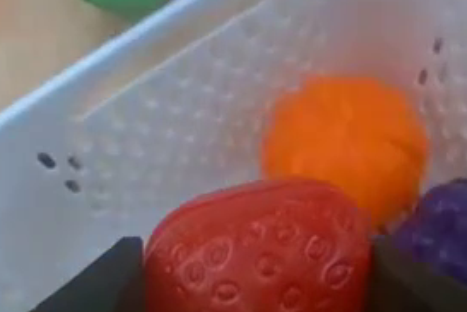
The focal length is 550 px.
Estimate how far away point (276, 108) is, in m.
0.181
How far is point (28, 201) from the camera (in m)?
0.157
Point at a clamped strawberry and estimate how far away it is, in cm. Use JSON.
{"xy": [255, 290], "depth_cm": 9.1}
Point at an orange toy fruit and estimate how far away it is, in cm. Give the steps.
Location: (346, 138)
Edges: (276, 103), (423, 179)
Size in pixels = sqrt((423 - 276)^2 + (179 - 103)^2) = 165 px
Physical size: about 5.1 cm
Depth = focal length * physical size / size in pixels = 550 * 5.1 / 165 = 17.0 cm
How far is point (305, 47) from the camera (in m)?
0.169
